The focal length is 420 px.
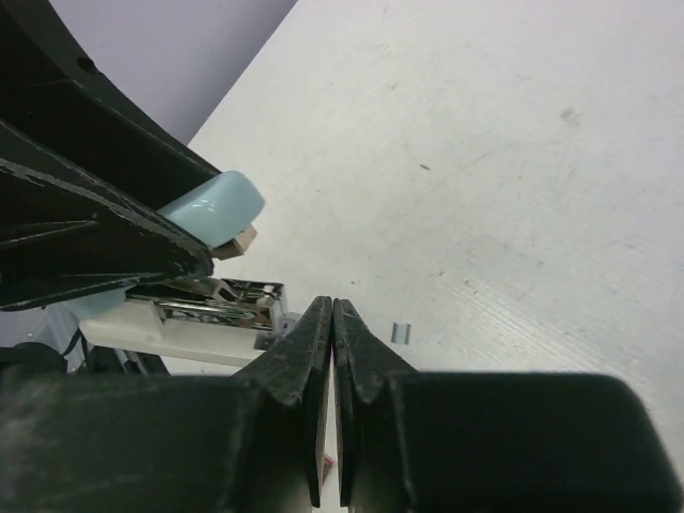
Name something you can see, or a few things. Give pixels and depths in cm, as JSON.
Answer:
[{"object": "white-and-chrome magazine", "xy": [203, 307], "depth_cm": 16.7}, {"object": "table", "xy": [513, 160], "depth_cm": 36.3}]

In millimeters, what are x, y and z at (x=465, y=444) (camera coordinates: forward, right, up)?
(30, 9, -14)

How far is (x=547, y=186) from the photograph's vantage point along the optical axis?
0.339 metres

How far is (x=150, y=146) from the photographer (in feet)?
0.507

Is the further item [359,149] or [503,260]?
[359,149]

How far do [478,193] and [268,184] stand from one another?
258 millimetres

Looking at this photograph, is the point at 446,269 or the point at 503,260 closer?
the point at 503,260

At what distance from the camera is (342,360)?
95 mm

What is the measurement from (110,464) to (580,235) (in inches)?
13.58

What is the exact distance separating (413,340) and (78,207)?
27.5 cm

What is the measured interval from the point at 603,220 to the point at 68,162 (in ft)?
1.084

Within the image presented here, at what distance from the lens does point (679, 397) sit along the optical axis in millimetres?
249

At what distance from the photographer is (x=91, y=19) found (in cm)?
55.1

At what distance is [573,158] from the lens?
0.337 m

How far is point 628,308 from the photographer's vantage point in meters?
0.279

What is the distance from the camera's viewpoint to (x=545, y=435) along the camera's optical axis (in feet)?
0.101

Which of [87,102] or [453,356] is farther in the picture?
[453,356]

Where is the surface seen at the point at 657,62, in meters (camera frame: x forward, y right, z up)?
(0.331, 0.253, 0.153)
